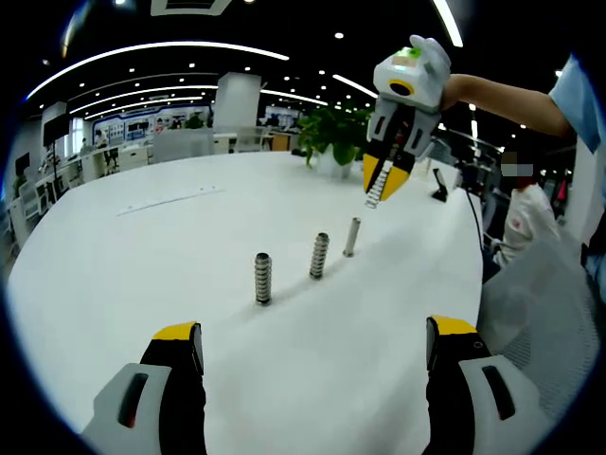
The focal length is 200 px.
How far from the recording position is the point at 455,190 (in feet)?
3.980

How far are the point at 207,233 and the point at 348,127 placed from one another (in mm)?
529

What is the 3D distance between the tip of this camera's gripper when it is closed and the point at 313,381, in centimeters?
6.5

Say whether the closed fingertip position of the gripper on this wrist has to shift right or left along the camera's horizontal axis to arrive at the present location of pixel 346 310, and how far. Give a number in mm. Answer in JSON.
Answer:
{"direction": "right", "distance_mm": 34}

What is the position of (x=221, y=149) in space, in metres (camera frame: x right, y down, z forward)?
(-1.201, -1.077, 2.325)

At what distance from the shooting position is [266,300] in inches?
7.66

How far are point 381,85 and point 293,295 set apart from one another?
0.844 feet

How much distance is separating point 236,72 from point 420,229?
18.898 feet

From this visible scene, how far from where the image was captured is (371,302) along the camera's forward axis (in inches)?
8.53

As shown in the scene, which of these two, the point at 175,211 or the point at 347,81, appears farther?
the point at 347,81

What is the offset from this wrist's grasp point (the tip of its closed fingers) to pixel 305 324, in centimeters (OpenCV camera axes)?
(-1.0, 3.3, 6.6)

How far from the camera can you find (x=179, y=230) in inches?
11.36

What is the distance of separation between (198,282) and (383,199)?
0.807 ft

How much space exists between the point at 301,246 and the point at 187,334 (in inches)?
9.11

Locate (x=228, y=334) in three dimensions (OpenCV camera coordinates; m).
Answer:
(-0.076, 0.095, 0.156)

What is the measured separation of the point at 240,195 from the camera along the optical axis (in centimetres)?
45.6

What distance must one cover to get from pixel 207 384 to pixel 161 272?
0.520 ft

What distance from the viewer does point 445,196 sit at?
0.761 metres

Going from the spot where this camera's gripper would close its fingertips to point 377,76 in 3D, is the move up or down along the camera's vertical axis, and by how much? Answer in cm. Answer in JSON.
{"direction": "up", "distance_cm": 22.3}

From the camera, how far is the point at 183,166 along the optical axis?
69.2cm

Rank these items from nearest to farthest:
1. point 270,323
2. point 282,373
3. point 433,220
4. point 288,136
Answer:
point 282,373
point 270,323
point 433,220
point 288,136

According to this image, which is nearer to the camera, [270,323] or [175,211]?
[270,323]

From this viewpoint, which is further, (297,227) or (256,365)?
(297,227)

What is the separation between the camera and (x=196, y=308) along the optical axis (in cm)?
17.2

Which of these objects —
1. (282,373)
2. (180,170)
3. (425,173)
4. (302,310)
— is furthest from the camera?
(425,173)

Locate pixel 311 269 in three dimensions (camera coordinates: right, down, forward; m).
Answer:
(0.001, 0.048, 0.241)

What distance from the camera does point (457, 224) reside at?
1.704 ft
